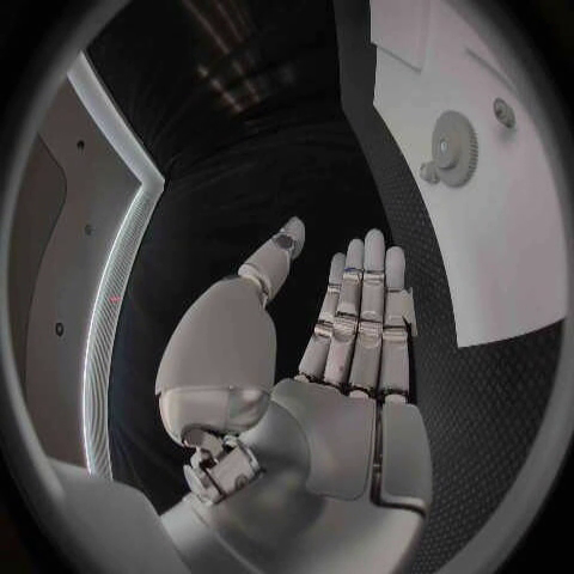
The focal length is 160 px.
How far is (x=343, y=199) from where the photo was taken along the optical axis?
690 mm

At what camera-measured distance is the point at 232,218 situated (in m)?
0.82

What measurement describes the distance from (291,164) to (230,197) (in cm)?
38.3

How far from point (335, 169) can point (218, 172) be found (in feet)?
2.53

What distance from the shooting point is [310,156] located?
796mm

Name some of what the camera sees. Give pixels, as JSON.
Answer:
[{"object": "gear", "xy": [453, 146]}]

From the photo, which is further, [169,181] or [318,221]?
[169,181]

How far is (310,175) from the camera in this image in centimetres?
76.5

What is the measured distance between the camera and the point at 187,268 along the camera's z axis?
82.9cm

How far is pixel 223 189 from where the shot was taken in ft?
2.94

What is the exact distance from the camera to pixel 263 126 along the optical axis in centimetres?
91.9

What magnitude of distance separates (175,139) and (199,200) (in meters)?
0.62

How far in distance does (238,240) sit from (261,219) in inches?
5.58

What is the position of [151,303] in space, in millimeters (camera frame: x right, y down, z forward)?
(-934, 91, 857)

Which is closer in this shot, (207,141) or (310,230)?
(310,230)

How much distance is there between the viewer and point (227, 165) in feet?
3.09

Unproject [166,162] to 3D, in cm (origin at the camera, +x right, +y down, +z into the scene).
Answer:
(-112.3, -90.8, 106.3)
